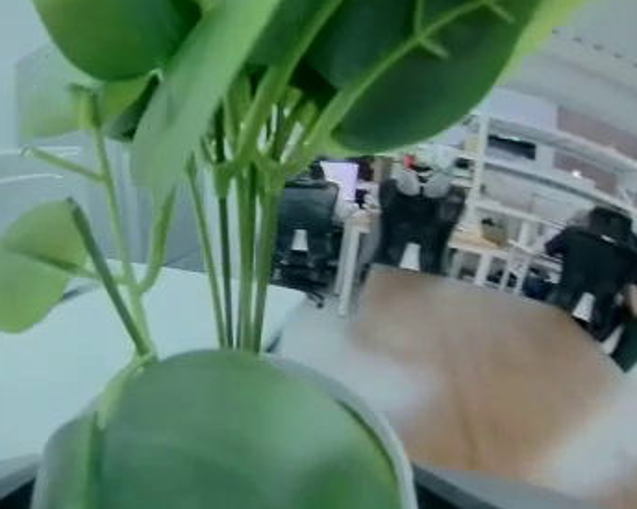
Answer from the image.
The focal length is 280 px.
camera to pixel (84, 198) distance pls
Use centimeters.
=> Somewhere near 37.2 cm.
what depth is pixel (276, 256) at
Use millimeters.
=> It's about 2286 mm away.
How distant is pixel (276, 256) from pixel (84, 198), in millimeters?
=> Roughly 1919 mm in a straight line.
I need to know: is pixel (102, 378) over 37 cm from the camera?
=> No.
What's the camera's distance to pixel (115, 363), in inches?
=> Maybe 8.9 in.
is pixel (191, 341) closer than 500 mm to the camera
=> Yes.
